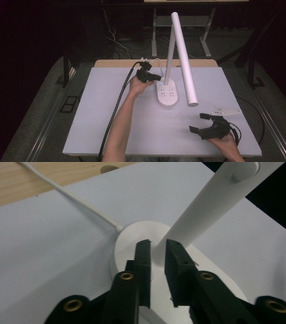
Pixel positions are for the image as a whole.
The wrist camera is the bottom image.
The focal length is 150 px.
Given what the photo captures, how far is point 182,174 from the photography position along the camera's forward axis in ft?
1.10

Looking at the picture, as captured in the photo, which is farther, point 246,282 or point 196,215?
point 246,282

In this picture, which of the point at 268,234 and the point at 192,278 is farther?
the point at 268,234

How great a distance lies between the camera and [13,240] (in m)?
0.15

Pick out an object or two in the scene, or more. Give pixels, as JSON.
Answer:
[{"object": "white cord", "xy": [66, 192]}]

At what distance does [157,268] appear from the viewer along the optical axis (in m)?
0.15

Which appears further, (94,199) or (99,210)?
(94,199)

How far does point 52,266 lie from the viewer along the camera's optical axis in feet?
0.50

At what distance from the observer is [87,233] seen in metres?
0.18

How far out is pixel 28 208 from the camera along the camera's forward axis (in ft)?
0.58

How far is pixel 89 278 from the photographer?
0.16 metres

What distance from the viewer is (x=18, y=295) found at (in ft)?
0.43

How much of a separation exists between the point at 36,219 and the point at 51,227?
1.9cm

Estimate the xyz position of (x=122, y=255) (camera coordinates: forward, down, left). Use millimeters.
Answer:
(151, 13, 20)

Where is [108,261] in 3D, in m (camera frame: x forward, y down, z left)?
(0.175, 0.022, 0.040)

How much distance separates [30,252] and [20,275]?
0.02 m

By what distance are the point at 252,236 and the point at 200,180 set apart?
6.46 inches

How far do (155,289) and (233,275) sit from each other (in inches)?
6.06
